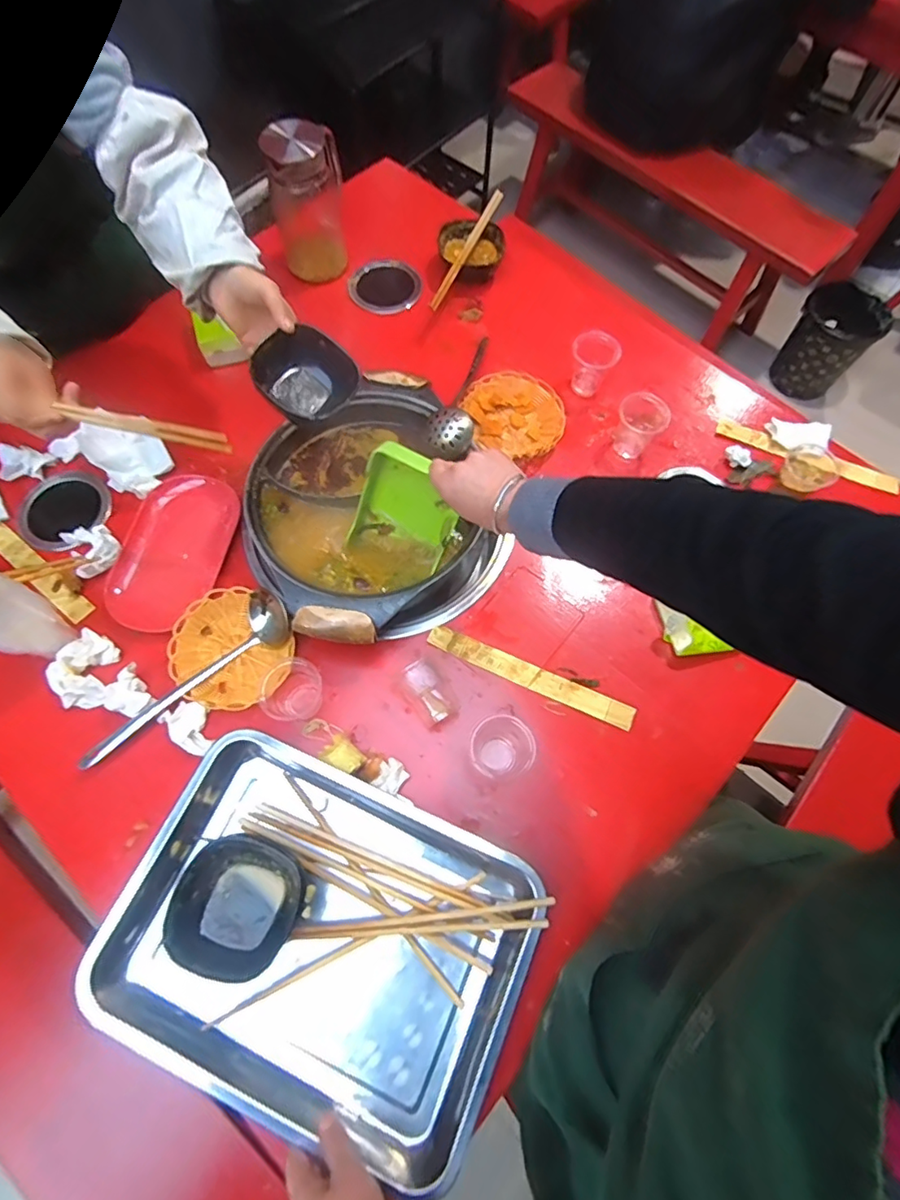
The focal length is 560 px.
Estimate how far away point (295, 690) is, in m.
0.608
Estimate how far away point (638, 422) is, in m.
0.765
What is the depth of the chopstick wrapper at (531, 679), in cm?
68.4
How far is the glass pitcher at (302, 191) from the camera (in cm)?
86.9
